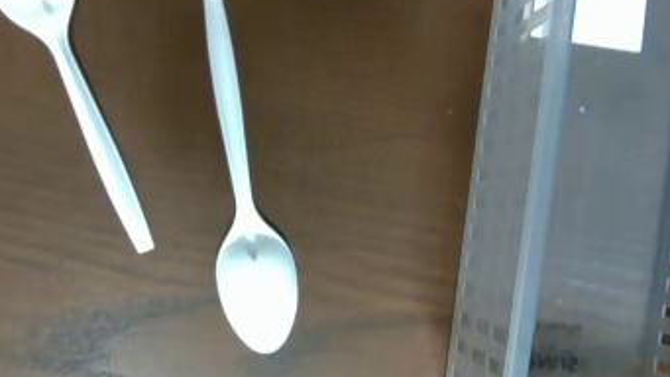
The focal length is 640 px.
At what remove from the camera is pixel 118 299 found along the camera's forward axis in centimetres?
28.6

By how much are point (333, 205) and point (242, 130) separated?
2.19 inches

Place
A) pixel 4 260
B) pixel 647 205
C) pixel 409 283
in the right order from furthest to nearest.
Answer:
pixel 647 205
pixel 409 283
pixel 4 260

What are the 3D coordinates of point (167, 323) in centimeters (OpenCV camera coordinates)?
(-7.9, 6.3, 29.1)

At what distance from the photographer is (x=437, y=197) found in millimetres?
319

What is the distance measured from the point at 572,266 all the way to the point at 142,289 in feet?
0.70

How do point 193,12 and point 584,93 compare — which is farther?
point 584,93

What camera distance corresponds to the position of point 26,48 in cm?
28.1

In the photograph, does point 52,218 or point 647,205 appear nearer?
point 52,218

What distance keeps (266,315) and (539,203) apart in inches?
5.28

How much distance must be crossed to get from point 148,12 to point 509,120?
0.17m

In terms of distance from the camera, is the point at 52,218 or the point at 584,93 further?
the point at 584,93

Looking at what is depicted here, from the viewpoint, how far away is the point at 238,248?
29.7 centimetres

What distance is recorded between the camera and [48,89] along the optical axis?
282mm

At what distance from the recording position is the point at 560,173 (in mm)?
330

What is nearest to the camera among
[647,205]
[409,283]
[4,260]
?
[4,260]

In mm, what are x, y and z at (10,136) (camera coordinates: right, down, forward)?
(-146, -24, 278)

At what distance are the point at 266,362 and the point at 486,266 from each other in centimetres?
11.2

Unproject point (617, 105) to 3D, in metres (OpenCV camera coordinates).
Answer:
(0.142, -0.041, 0.337)

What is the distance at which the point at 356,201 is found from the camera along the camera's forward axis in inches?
12.22

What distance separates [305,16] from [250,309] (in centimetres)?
14.1

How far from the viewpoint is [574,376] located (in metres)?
0.33

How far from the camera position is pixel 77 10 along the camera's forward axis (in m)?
0.29
